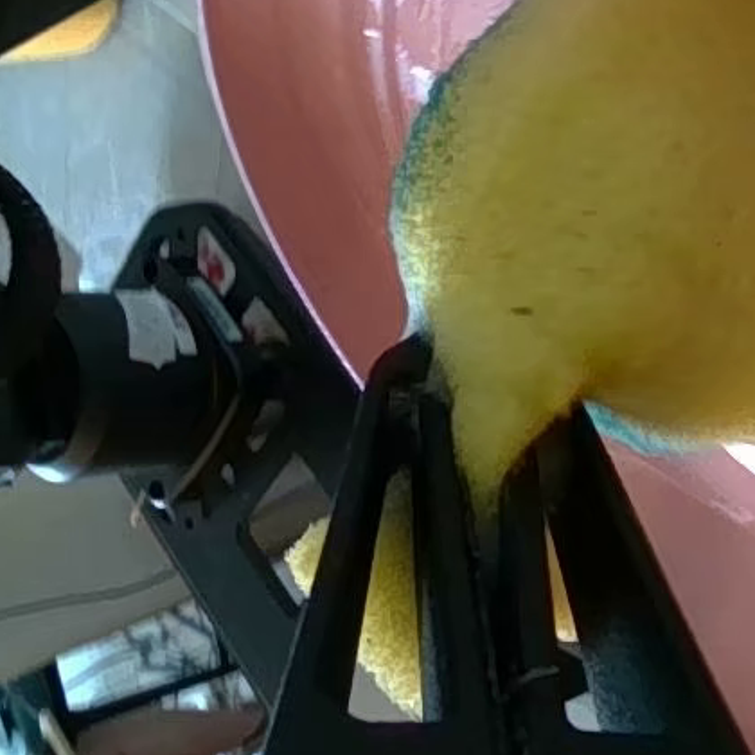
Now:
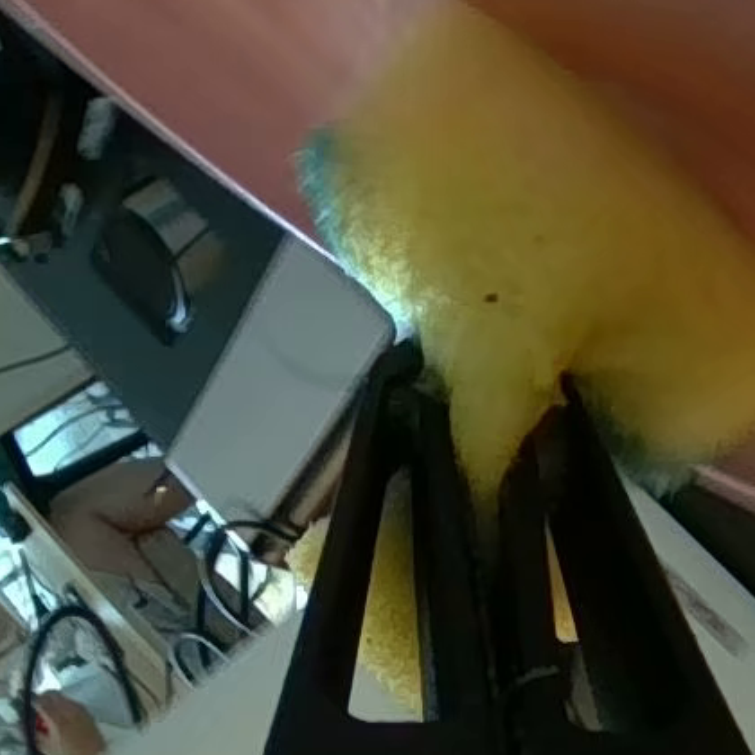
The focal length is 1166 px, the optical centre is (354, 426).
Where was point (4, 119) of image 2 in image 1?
[190, 400]
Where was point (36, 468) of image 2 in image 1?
[72, 700]
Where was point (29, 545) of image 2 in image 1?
out of view
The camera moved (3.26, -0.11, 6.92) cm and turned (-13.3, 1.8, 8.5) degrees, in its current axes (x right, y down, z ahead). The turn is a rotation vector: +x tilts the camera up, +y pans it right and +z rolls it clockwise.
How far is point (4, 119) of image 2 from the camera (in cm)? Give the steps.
In image 1: (190, 400)
Lens distortion: small
Without the rotation = (190, 400) rotated by (13.3, -1.8, -8.5) degrees = (124, 152)
Disparity in x = 124 - 4 = 120 px
Pixels from centre = 124 - 354 = -230 px
Depth = (focal length * move right - pixels from centre * move ahead) / disparity = (1166 * 3.26 - (-230) * 6.92) / 120 = (3801.16 - (-1591.6)) / 120 = 5392.76 / 120 = 44.9 cm
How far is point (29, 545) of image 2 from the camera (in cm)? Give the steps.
In image 1: out of view, so can't triangulate
Depth by eye: about 188.0 cm
